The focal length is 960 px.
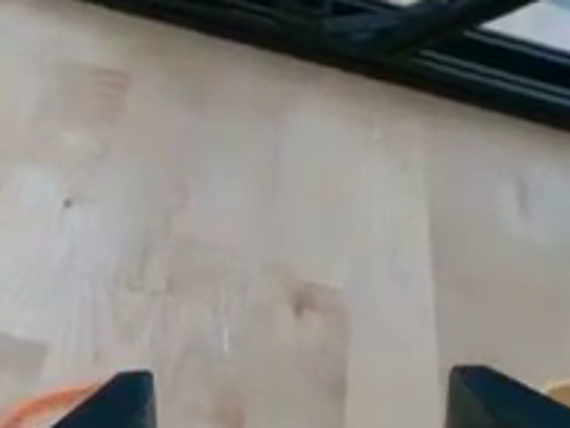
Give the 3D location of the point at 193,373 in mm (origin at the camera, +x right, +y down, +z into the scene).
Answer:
(-43, 73, 436)

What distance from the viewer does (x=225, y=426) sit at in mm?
421

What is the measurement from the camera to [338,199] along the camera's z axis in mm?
555

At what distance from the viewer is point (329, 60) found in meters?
0.65

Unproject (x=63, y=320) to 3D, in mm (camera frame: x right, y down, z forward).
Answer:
(-103, 49, 436)

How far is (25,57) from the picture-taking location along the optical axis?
1.863ft

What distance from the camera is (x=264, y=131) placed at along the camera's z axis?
1.914ft

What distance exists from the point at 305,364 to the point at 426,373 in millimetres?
63

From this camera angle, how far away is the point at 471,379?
0.340 ft

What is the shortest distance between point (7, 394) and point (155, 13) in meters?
0.32

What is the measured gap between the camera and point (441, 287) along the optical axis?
0.53 m

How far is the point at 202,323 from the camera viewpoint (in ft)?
1.51

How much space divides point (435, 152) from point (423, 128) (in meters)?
0.02

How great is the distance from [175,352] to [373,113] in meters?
0.25

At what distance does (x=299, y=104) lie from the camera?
61.2 cm

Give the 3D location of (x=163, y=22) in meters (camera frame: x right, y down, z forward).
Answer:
(-0.082, -0.128, 0.636)
